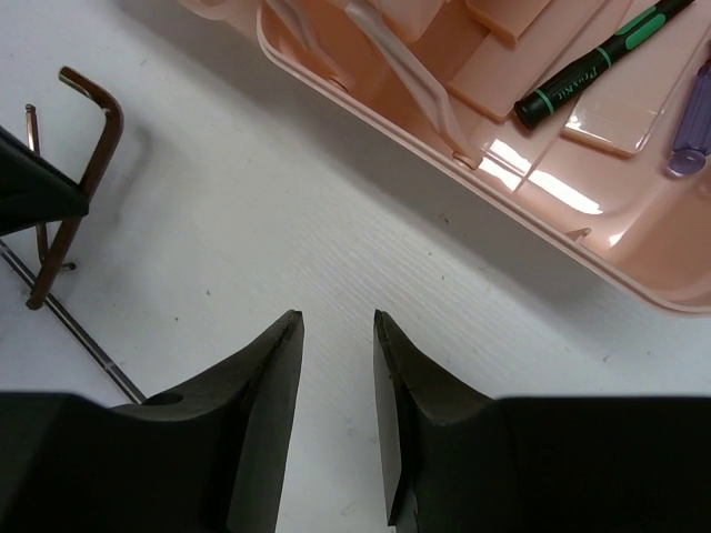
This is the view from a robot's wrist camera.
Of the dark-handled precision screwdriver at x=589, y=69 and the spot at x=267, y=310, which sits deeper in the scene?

The more distant is the spot at x=267, y=310.

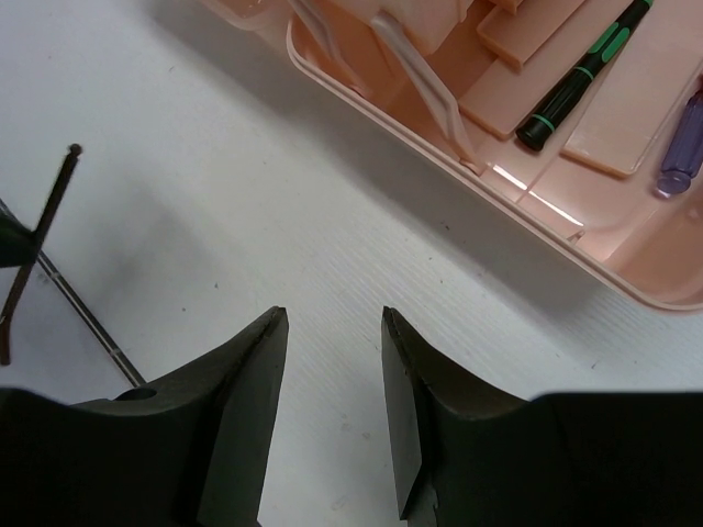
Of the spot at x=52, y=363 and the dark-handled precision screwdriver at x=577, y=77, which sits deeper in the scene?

The more distant is the spot at x=52, y=363.

